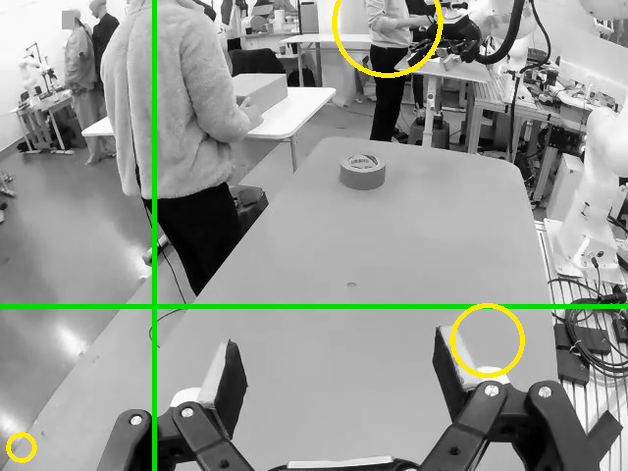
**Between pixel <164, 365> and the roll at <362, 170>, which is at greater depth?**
the roll at <362, 170>

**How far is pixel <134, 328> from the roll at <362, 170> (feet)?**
around 4.7 ft

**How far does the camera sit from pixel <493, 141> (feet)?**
around 8.8 ft

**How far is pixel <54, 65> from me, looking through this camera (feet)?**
around 12.4 ft

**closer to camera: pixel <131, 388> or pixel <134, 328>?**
pixel <131, 388>

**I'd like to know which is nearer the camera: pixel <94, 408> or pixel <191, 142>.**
pixel <191, 142>

